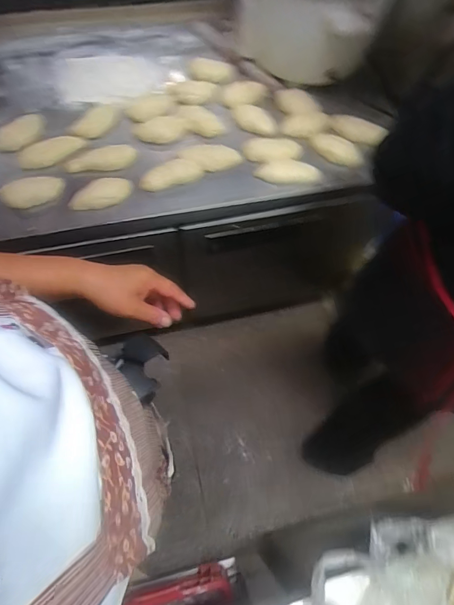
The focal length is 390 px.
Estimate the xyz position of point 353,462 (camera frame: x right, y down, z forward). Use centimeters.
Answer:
(40.4, 51.3, 126.1)

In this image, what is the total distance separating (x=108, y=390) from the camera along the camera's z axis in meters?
0.33

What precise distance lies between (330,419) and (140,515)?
3.671ft

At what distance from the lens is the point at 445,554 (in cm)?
52.3

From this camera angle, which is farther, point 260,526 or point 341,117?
point 260,526

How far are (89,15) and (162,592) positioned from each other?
145.9 centimetres

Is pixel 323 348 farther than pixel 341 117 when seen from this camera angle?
Yes

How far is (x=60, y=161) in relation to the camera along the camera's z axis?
814 mm

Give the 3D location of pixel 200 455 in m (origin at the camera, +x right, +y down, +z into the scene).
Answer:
(-0.092, 0.527, 1.355)

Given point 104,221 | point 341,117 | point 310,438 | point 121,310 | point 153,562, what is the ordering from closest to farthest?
point 121,310 < point 104,221 < point 341,117 < point 153,562 < point 310,438

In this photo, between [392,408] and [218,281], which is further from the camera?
[392,408]

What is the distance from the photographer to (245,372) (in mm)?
1419

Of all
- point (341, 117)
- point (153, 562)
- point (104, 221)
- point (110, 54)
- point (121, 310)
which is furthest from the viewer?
point (153, 562)

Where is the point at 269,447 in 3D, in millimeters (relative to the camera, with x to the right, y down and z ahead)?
(144, 498, 1349)

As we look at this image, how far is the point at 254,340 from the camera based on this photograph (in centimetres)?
145.0

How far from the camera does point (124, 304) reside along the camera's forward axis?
470mm

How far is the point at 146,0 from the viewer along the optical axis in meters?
0.90

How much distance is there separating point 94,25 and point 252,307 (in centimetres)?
90.7

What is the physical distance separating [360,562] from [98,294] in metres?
0.51

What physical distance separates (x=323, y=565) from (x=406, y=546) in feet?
0.38

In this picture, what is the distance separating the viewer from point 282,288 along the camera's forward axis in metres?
1.22

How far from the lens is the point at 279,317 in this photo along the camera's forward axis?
1.51m

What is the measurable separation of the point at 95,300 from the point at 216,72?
77.2 centimetres
